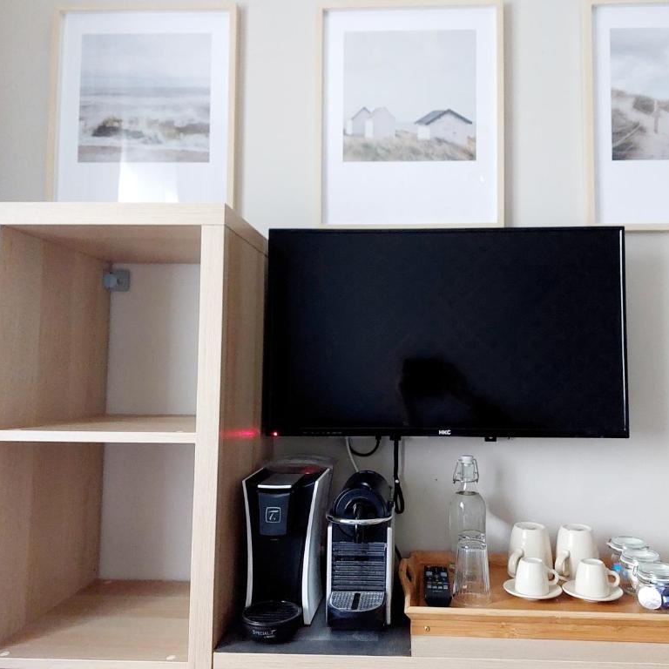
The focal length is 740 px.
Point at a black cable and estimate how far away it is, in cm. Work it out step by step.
Location: (397, 481)
Edge pixels: (395, 437), (399, 515)
Span in the image = √((399 - 395)² + (515 - 437)²) = 78 px
Physical span ≈ 16.1 cm
Distance from the camera = focal length × physical span / span in the image = 740 × 16.1 / 78 = 152.7 cm
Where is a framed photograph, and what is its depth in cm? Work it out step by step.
Location: (144, 105)
Edge pixels: (114, 199), (172, 7)
Span in the image = √((172 - 114)² + (199 - 7)²) = 201 px
Physical span ≈ 43.9 cm
Distance from the camera = focal length × physical span / span in the image = 740 × 43.9 / 201 = 161.6 cm
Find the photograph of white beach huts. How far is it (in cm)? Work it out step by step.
Location: (410, 97)
Edge pixels: (344, 155), (474, 37)
Span in the image = √((474 - 344)² + (155 - 37)²) = 176 px
Physical span ≈ 37.9 cm
Distance from the camera = focal length × physical span / span in the image = 740 × 37.9 / 176 = 159.4 cm
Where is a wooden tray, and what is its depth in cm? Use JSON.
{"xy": [545, 613], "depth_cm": 125.8}
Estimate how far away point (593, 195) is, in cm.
155.4
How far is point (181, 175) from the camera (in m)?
1.603
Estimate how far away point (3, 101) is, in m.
1.631
